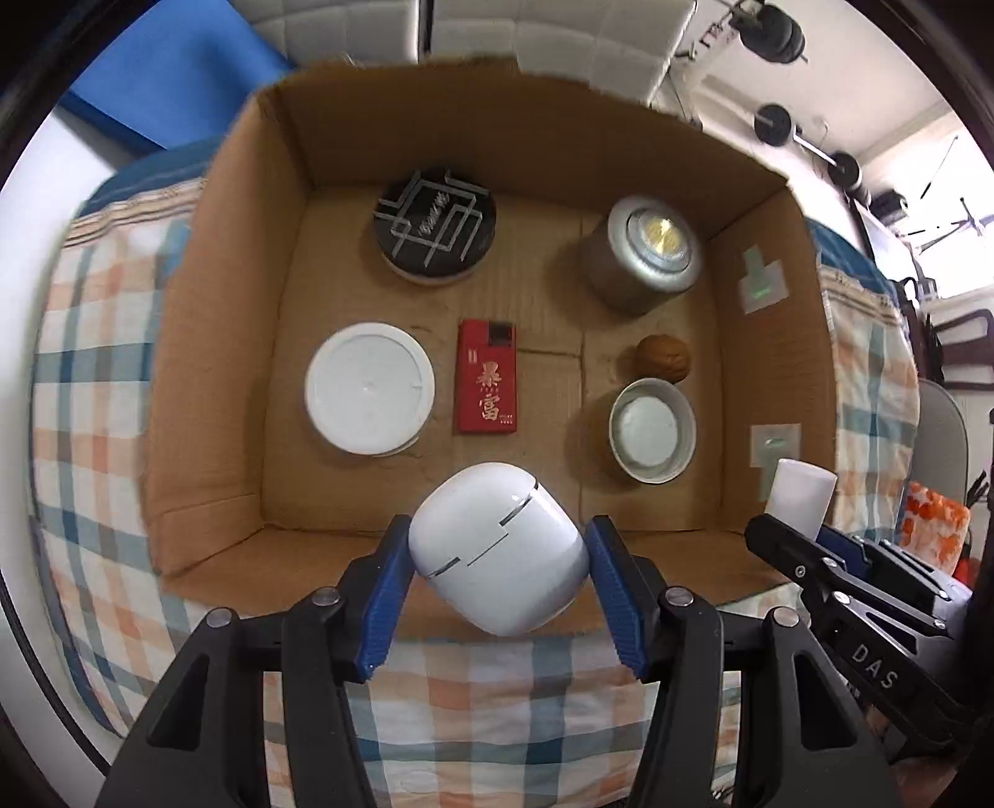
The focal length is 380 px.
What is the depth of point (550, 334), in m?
0.244
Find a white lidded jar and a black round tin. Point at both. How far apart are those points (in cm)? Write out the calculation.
White lidded jar: pixel (369, 394), depth ≈ 18.3 cm
Black round tin: pixel (434, 224), depth ≈ 20.2 cm
Difference across the image ≈ 10.7 cm
Depth difference = 20.2 − 18.3 = 1.9 cm
Total distance = √(difference across the image² + depth difference²) = √(10.7² + 1.9²) = 10.9 cm
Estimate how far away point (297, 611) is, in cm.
6.8
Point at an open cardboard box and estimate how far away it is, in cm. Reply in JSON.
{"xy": [210, 298], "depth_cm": 13.4}
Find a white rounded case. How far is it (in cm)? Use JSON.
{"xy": [500, 552], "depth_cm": 10.4}
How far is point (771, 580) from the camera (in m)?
0.143
